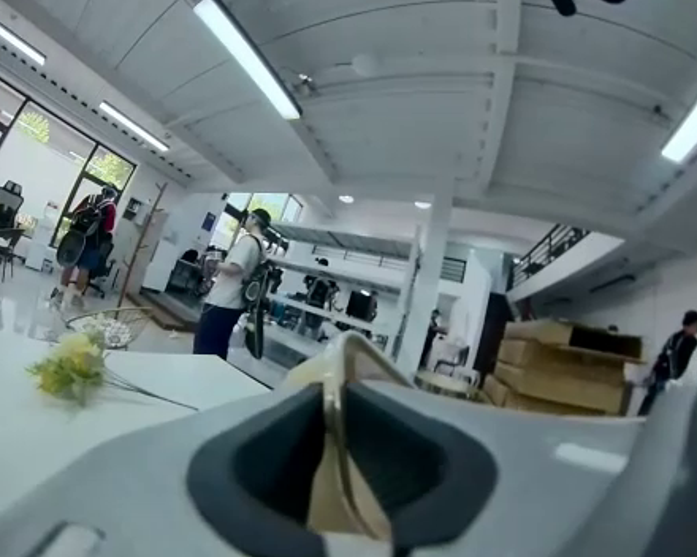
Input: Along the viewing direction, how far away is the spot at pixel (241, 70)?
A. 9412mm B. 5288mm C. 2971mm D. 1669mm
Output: D. 1669mm
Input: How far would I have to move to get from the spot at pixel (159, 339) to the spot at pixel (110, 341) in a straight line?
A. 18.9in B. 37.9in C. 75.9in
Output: C. 75.9in
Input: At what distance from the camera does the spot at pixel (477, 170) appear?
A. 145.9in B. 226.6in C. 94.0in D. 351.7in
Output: C. 94.0in
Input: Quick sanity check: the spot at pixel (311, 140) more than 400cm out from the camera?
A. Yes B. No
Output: B. No
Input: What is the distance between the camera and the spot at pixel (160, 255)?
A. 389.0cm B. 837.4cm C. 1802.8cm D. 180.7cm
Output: A. 389.0cm
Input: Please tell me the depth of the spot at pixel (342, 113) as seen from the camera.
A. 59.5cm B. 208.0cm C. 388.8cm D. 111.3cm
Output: B. 208.0cm
